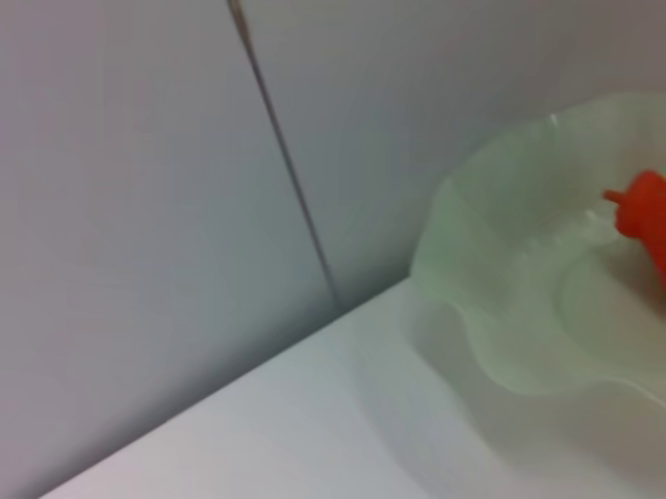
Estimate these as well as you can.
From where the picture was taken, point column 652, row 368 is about 28.7 cm away.
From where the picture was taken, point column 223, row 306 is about 34.7 cm away.
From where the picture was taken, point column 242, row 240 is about 33.1 cm away.
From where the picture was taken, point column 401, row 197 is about 35.7 cm away.
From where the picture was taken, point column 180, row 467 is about 31.7 cm away.
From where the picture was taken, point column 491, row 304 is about 32.6 cm away.
